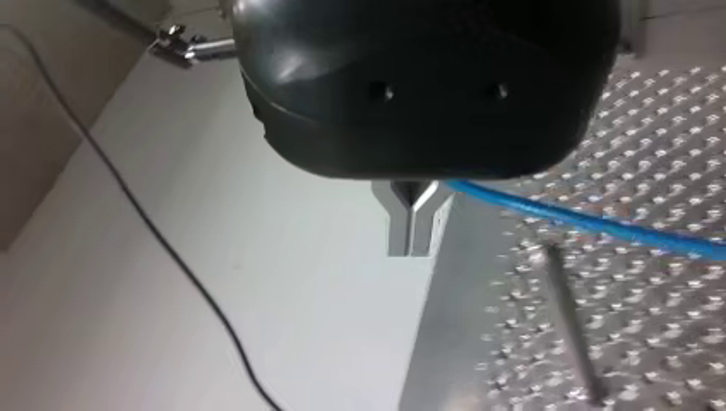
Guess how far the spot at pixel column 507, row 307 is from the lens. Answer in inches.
13.6 inches
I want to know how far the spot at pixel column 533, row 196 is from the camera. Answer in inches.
15.2 inches
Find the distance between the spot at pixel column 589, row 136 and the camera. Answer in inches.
15.5 inches
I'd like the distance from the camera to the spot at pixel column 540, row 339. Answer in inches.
12.8 inches
